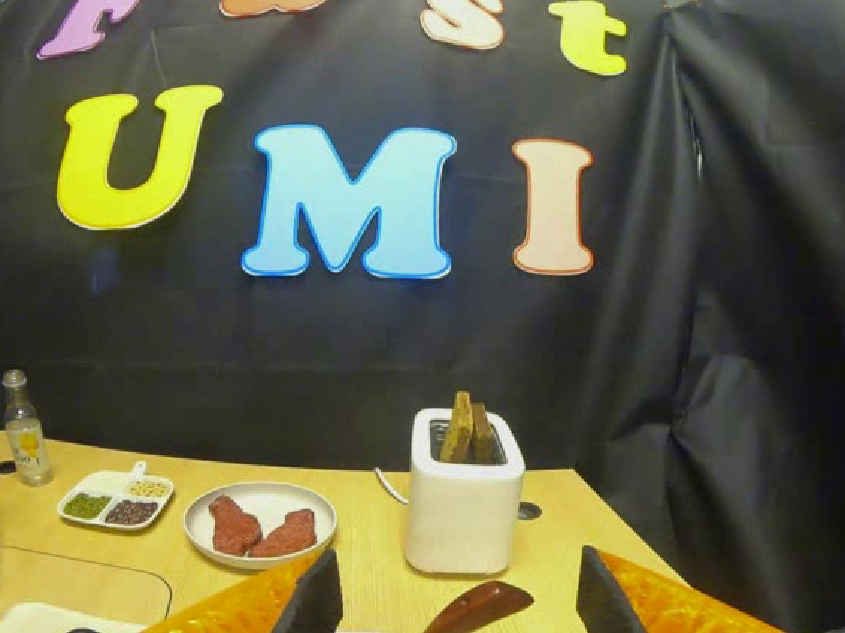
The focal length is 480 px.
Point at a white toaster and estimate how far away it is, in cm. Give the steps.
Location: (463, 505)
Edges: (411, 488), (520, 495)
Span in the image = √((520 - 411)² + (495 - 488)²) = 109 px
Real span ≈ 11.1 cm
Distance from the camera = focal length · real span / span in the image = 480 · 11.1 / 109 = 48.9 cm
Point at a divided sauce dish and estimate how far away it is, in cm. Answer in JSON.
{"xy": [117, 502], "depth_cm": 50.8}
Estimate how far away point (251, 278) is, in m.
0.743
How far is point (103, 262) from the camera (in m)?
0.649
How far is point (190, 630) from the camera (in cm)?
8.0
